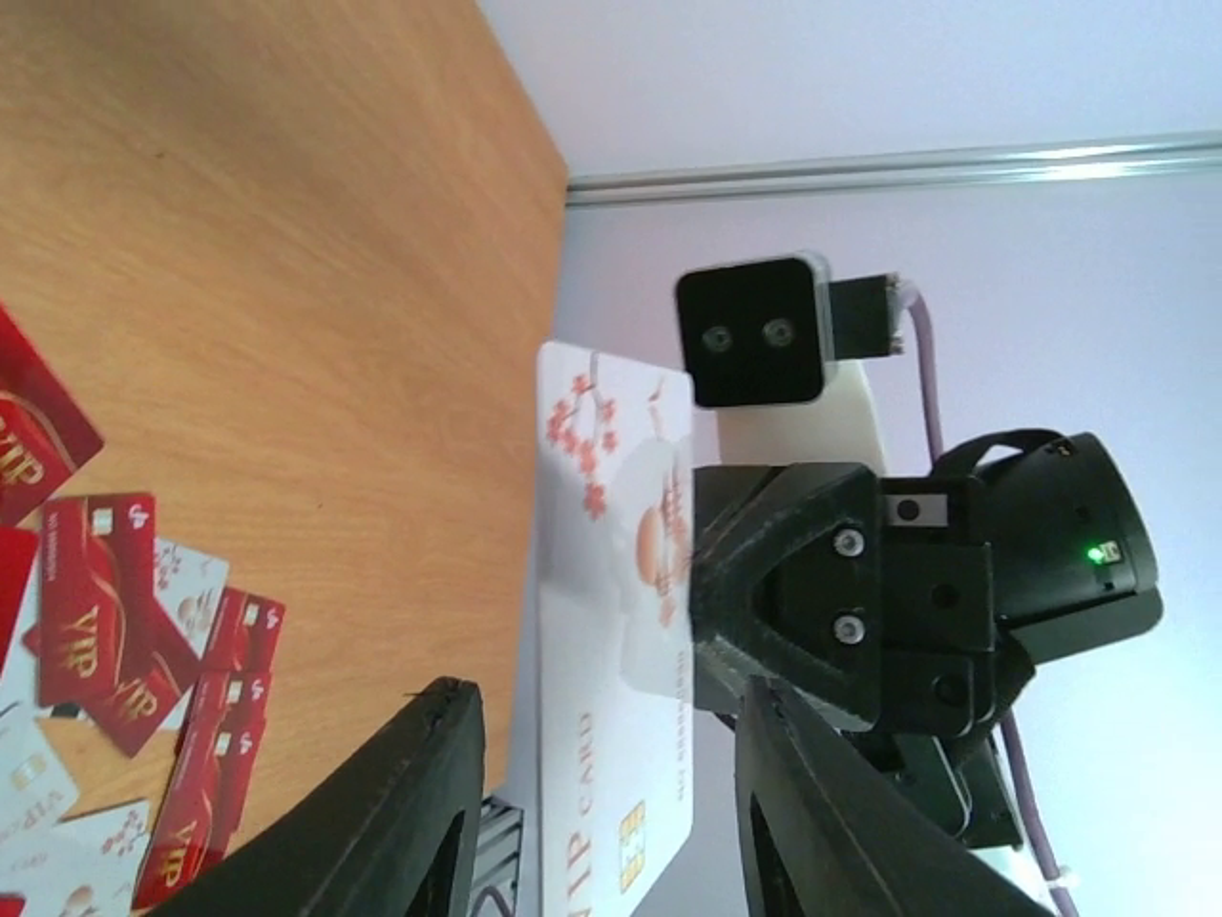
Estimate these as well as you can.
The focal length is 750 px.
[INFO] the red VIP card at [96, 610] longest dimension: 8.7cm
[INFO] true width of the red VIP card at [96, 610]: 4.9cm
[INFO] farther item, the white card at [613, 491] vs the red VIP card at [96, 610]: the red VIP card
